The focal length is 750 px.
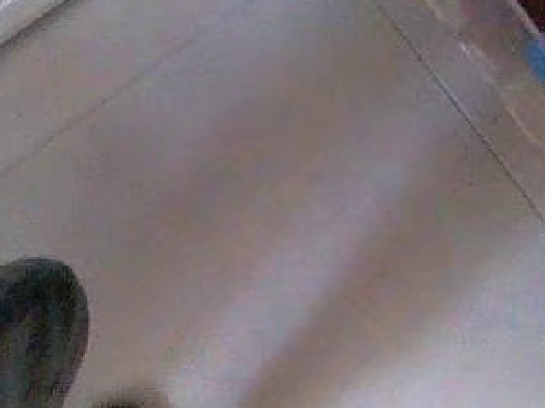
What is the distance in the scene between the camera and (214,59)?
0.650 m

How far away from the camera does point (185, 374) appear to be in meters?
0.634

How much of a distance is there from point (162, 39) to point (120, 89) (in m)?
0.057

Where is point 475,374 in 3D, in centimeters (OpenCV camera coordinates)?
(17.5, 14.7, 63.6)

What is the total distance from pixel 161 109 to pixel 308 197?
0.148 m

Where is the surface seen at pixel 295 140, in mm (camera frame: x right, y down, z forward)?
(20, -55, 650)

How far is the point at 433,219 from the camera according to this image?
26.10 inches

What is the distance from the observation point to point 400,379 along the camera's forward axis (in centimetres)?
62.9

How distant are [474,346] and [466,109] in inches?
8.32

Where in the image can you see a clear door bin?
(514,90)

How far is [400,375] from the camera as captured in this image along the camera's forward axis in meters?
0.629

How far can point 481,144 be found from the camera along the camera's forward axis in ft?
2.202

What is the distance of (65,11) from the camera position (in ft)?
2.105

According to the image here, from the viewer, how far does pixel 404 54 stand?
25.95 inches

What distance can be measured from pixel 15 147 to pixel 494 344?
1.450 feet
